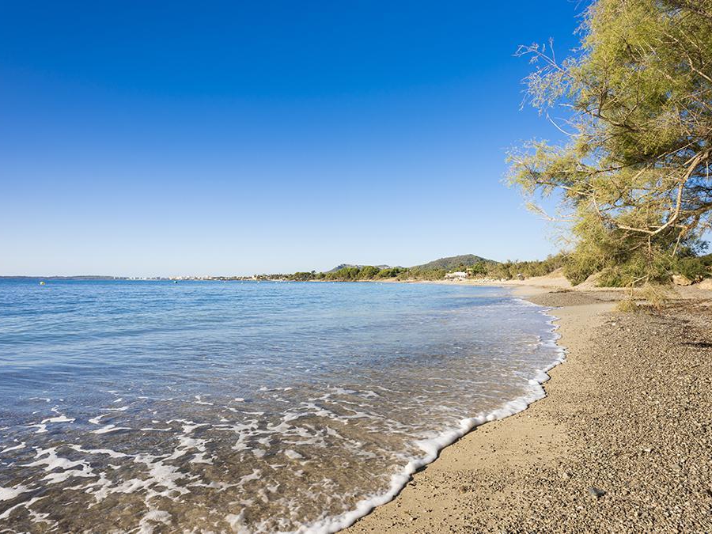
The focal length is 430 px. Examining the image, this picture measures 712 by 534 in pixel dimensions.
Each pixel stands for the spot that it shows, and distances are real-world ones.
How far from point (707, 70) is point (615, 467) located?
22.9ft

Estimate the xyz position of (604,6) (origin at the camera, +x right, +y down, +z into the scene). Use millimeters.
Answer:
(4827, -5131, 8987)

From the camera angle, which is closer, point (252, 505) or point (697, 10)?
point (252, 505)

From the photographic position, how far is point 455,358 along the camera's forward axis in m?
12.1

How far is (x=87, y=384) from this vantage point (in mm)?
8980

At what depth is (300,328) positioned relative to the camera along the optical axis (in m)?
19.8

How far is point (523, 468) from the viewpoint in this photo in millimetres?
4917

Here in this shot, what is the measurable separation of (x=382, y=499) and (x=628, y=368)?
796 cm

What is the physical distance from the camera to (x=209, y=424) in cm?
661

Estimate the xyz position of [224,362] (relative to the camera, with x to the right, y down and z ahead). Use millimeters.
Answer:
(-3729, 2686, 11680)

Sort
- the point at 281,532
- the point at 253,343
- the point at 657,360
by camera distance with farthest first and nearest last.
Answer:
the point at 253,343, the point at 657,360, the point at 281,532

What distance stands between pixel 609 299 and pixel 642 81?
99.5 ft

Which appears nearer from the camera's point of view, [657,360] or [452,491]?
[452,491]

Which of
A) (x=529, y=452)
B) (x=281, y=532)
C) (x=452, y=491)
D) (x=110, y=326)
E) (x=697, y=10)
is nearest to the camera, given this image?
(x=281, y=532)

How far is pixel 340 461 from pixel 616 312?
2001 cm

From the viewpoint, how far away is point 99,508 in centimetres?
407

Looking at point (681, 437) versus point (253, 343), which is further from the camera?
point (253, 343)

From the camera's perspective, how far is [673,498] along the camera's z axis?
4.07 m

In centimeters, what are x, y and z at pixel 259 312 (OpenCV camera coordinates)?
(-692, 318, 2956)

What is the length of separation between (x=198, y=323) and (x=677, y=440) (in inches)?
823

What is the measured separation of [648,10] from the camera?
7.82 m

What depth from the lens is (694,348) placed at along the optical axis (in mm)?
11992

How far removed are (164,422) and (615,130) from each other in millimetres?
9934
